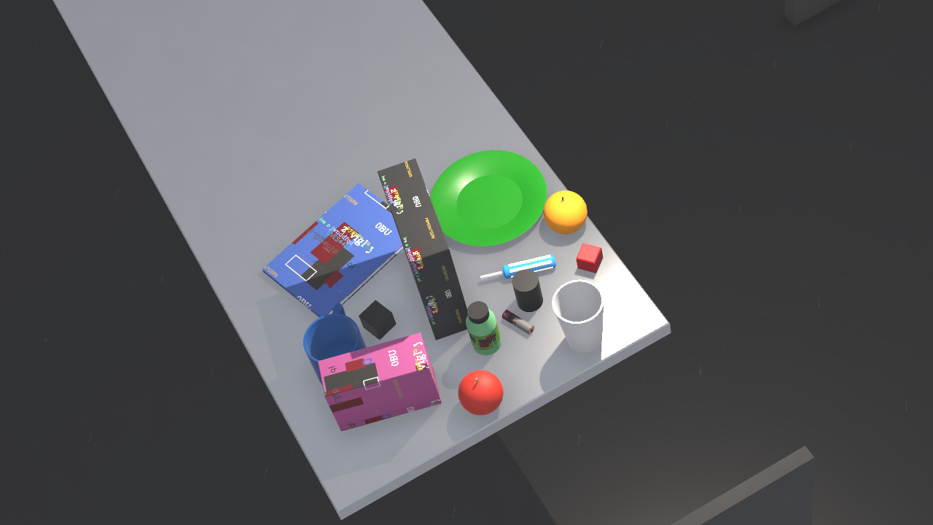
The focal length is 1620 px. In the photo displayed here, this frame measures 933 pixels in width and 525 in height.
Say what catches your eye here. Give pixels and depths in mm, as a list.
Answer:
- book (338, 252): 2488 mm
- bottle (482, 329): 2301 mm

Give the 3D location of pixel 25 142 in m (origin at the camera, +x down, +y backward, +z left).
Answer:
(-0.292, -3.948, 1.072)

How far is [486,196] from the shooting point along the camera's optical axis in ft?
8.232

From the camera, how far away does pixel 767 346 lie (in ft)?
10.858

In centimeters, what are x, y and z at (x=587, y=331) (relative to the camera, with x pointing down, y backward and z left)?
(9.6, -227.1, -17.0)

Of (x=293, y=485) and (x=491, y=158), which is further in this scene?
(x=293, y=485)

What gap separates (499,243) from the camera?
8.009ft

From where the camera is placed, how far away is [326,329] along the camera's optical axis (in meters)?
2.358

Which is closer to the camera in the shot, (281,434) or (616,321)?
(616,321)

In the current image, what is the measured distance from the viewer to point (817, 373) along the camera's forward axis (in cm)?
325.7

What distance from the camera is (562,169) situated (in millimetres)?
3642

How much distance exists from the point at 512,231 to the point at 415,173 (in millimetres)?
226

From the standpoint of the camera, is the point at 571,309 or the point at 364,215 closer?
the point at 571,309

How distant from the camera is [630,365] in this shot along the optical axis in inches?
131.33

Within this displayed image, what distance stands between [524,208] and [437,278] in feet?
0.900

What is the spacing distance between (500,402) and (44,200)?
6.256 ft

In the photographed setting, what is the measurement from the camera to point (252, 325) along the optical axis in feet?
8.039

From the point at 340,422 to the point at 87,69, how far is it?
80.19 inches
